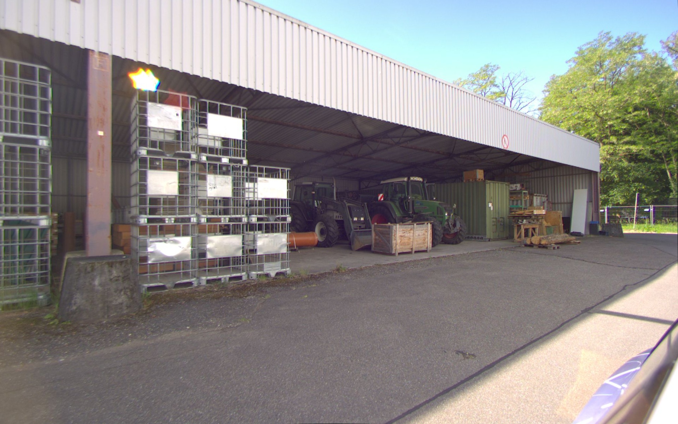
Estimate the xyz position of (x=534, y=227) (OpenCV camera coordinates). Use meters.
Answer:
(10.09, 0.93, 17.72)

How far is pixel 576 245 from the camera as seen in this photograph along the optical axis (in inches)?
573

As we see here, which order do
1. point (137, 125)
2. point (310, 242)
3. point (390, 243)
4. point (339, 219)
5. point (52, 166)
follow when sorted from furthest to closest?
point (339, 219) → point (310, 242) → point (390, 243) → point (137, 125) → point (52, 166)

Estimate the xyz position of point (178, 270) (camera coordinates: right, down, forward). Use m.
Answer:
(-3.27, 1.27, 7.37)

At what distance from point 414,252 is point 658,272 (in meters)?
6.05

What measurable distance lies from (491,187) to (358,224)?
764 cm

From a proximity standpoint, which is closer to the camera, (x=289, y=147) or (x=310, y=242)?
(x=310, y=242)

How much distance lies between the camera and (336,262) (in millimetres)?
9631

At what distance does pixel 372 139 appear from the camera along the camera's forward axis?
1767 centimetres

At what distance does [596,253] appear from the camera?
11525 mm

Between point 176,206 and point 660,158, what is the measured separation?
176ft

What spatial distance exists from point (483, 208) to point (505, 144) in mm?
3894

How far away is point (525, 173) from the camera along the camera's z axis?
2477cm

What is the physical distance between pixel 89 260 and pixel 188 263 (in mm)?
2403

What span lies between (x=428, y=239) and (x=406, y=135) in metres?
6.85

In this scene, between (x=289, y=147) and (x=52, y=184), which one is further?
(x=289, y=147)

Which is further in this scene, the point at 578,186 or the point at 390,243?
the point at 578,186

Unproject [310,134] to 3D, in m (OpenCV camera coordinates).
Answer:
(-1.12, -3.35, 16.52)

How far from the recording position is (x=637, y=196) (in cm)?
2906

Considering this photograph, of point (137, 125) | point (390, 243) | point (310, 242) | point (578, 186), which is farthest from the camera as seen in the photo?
point (578, 186)

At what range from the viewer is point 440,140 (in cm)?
1909

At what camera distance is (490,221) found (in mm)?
17014

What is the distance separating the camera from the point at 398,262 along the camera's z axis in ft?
31.7
